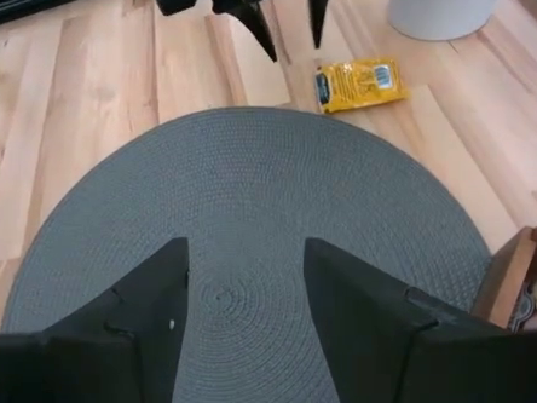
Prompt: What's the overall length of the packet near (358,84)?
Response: Approximately 7.4 cm.

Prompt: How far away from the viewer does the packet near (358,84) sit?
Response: The depth is 35.7 cm.

